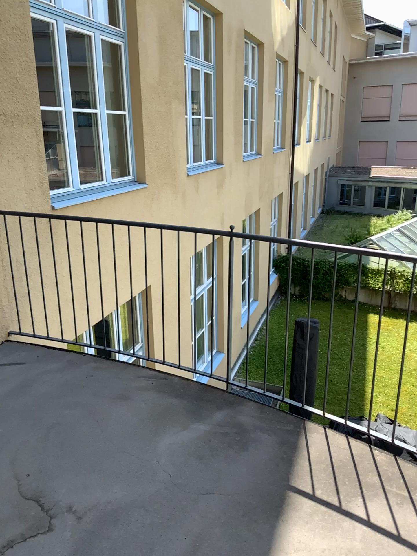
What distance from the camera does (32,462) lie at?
90.5 inches

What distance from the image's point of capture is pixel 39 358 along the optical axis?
335 centimetres

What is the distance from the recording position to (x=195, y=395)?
2.87 meters

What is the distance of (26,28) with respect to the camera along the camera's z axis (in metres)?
3.52

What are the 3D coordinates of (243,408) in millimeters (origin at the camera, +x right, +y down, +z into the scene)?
(210, 801, 2719)

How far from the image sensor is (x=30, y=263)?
3.89 m

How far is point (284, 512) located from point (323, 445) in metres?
0.51

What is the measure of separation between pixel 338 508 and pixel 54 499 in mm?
1255

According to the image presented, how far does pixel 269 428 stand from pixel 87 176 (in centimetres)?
315

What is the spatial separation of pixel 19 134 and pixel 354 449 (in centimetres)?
319

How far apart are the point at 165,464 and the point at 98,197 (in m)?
3.08

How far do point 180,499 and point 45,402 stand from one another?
3.77 ft

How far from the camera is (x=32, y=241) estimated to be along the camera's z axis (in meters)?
3.88

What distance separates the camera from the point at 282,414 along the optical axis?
8.70 feet

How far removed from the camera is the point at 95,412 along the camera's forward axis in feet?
8.82

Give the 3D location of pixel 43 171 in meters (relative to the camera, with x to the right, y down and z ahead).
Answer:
(-1.36, -0.83, 3.83)

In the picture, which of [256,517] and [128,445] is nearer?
[256,517]

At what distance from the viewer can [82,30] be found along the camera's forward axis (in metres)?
4.32

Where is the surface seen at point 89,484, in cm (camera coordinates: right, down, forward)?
(-55, 99, 216)
